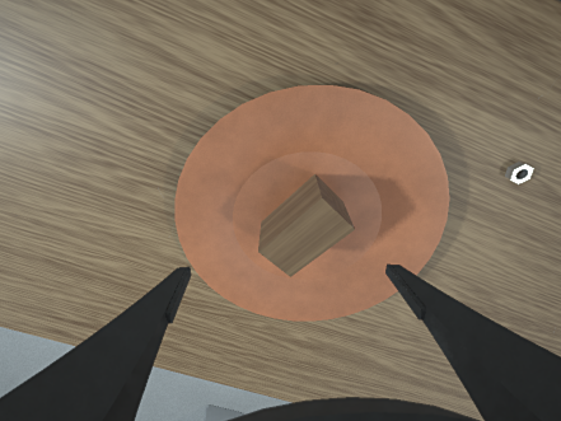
Estimate the distance from the camera to the block at (x=304, y=227). 24.0 cm
Check which of the point at (x=246, y=8) and the point at (x=372, y=178) is farther from the camera. the point at (x=372, y=178)
The nut at (x=522, y=176) and the point at (x=532, y=29): which one is nearer to the camera? the point at (x=532, y=29)
Say the depth of the point at (x=40, y=120). 25.0 cm
Tell me: the plate at (x=277, y=163) or the point at (x=463, y=285), which is nearer the camera? the plate at (x=277, y=163)
distance from camera to the point at (x=554, y=313)? 36.7 cm
What's the distance from my viewpoint to the point at (x=531, y=28)? 22.4 cm
